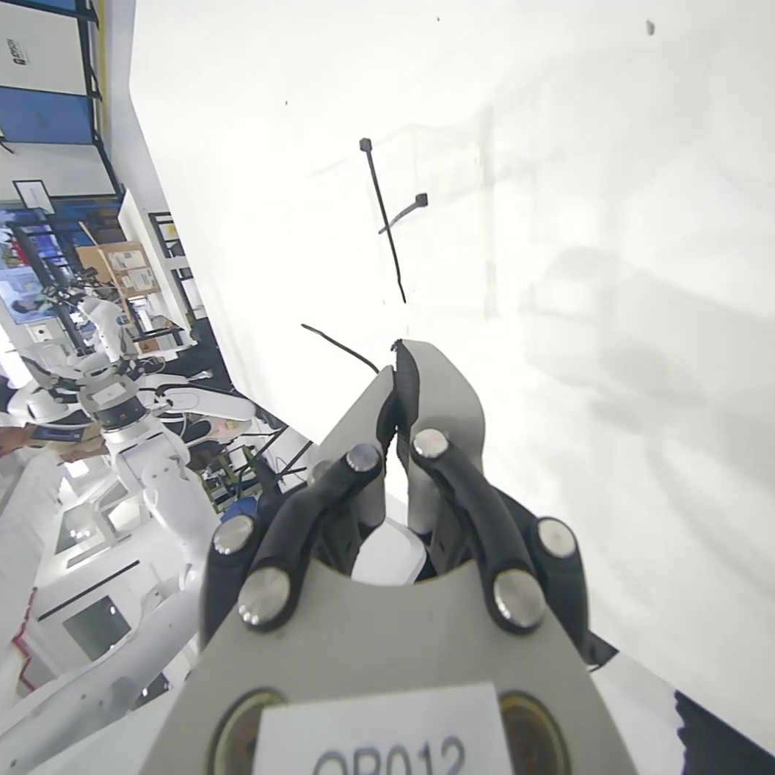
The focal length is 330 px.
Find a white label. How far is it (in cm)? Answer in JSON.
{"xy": [384, 734], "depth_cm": 4.4}
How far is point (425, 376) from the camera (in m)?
0.11
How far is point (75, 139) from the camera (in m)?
3.62
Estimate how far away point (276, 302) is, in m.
0.41
